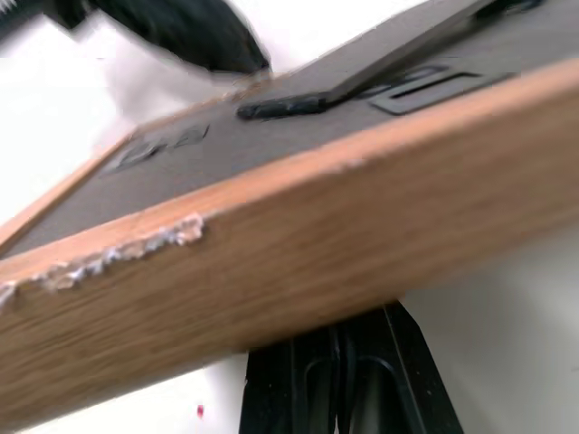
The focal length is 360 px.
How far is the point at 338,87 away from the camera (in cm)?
7.1

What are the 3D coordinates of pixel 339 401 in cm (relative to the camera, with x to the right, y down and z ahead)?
(1.0, 3.4, 6.5)

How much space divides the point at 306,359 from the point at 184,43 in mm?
123

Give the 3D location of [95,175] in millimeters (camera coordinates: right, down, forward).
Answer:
(-58, -12, 108)

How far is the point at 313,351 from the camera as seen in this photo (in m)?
0.06

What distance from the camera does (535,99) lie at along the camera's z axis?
0.160 ft

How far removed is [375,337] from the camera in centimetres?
6.4

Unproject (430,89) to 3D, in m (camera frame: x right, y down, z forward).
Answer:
(0.025, -0.022, 0.063)

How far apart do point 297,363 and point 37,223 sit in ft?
0.22

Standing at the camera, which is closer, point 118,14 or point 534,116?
point 534,116

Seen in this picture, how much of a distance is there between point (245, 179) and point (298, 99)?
0.092 ft

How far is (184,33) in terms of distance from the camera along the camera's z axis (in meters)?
0.13

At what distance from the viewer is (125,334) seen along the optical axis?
54 millimetres

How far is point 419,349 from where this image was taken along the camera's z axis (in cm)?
6.3

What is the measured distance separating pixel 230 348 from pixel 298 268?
18mm

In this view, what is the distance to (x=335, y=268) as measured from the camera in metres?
0.06

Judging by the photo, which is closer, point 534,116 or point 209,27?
point 534,116

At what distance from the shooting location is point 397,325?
0.07m

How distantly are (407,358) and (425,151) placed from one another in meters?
0.04

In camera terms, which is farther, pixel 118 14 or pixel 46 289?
pixel 118 14
